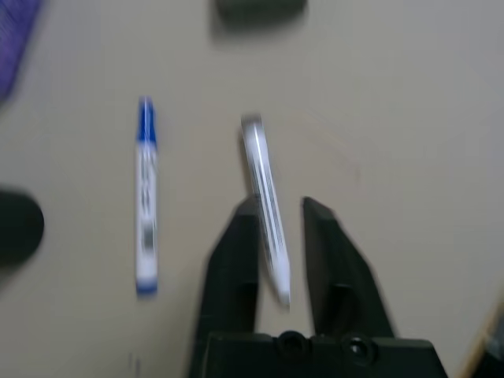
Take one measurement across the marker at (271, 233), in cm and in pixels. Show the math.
Real size ~ 12.9 cm
Edges: (250, 116), (285, 304)
Size in pixels = sqrt((285 - 250)**2 + (304 - 116)**2) = 191 px
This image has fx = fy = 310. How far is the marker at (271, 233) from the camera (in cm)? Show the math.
Depth = focal length * real size / size in pixels = 310 * 12.9 / 191 = 20.9 cm
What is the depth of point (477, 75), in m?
0.194
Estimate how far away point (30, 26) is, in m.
0.240
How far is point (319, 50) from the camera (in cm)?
21.4
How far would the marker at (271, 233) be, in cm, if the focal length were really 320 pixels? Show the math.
Depth = focal length * real size / size in pixels = 320 * 12.9 / 191 = 21.6 cm
